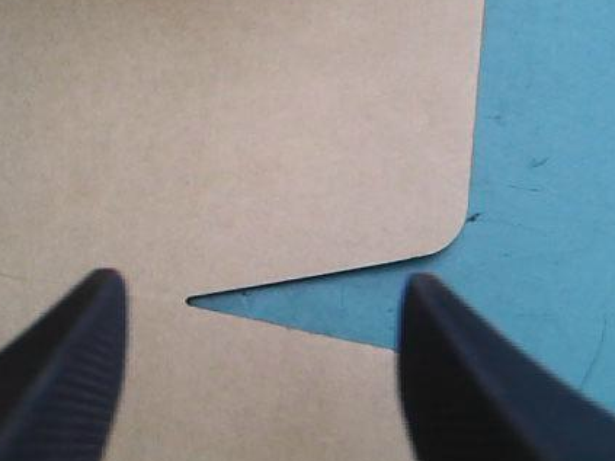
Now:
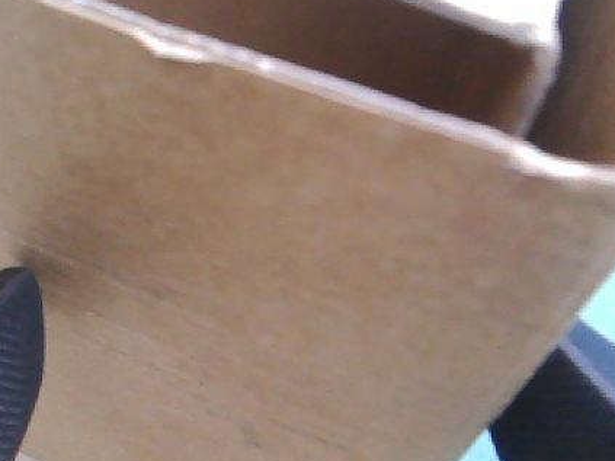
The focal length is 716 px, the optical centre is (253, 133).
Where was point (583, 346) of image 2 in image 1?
on the gripper
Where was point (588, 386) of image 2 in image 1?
on the gripper
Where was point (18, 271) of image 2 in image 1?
on the gripper
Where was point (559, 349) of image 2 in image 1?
on the gripper
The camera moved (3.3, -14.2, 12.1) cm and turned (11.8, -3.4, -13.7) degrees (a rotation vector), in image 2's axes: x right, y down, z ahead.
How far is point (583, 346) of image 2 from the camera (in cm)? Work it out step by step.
In image 1: it moves with the camera, so can't triangulate
Depth ≈ 9.5 cm
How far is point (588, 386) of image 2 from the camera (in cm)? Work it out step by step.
In image 1: it moves with the camera, so can't triangulate
Depth ≈ 8.7 cm
